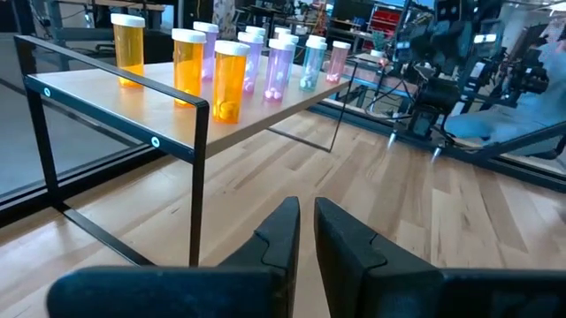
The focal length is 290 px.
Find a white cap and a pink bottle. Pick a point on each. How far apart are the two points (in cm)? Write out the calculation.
White cap: at (126, 20), depth ≈ 24.1 cm
Pink bottle: at (281, 48), depth ≈ 28.6 cm
Offset across the image ≈ 13.1 cm
Depth offset = 28.6 - 24.1 = 4.5 cm
Straight-line distance = sqrt(offset across the image^2 + depth offset^2) = sqrt(13.1^2 + 4.5^2) = 13.9 cm
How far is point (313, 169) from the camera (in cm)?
50.4
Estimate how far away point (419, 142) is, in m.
0.687
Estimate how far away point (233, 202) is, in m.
0.381
